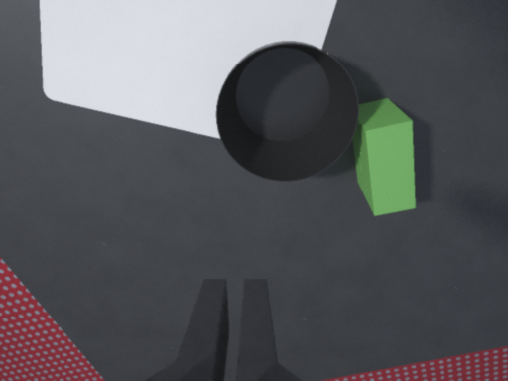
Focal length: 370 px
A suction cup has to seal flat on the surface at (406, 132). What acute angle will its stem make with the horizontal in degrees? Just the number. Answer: 90
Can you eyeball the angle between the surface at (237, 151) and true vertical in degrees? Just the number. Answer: 6
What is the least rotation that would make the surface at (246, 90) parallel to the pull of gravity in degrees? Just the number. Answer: 90
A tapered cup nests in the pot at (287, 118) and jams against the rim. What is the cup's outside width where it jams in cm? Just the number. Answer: 14.5
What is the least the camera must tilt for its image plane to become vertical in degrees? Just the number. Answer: 60
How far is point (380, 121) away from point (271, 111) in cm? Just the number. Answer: 13.3
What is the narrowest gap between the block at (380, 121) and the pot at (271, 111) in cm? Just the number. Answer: 1.1
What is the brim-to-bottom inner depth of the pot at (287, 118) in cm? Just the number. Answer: 8.1
